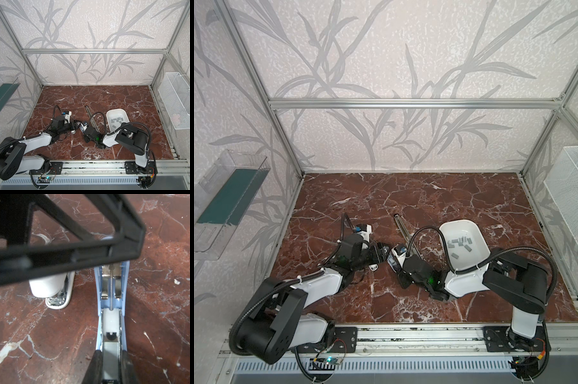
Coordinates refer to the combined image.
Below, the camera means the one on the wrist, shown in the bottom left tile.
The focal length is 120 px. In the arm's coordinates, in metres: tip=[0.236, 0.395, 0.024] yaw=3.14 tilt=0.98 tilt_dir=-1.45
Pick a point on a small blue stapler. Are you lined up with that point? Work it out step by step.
Small blue stapler: pixel (112, 308)
Where the gripper would land if it went straight down: (107, 355)
Error right in the picture: about 0.006 m
Error up in the picture: about 0.032 m
Picture right, in the arm's axes = (cos(yaw), sin(yaw)) = (cos(3.14), sin(3.14)) = (-1.000, 0.002)
Picture up, in the arm's axes = (-sin(yaw), cos(yaw)) = (-0.002, -1.000)
Move = error right * picture right + error up * picture up = 0.006 * (-1.000, 0.002) + 0.032 * (-0.002, -1.000) = (-0.006, -0.032) m
Goal = tip + move = (0.236, 0.395) + (-0.006, -0.032) = (0.230, 0.363) m
Distance to move = sqrt((-0.006)^2 + (-0.032)^2) = 0.033 m
Lined up (within 0.02 m)? 0.033 >= 0.02, so no
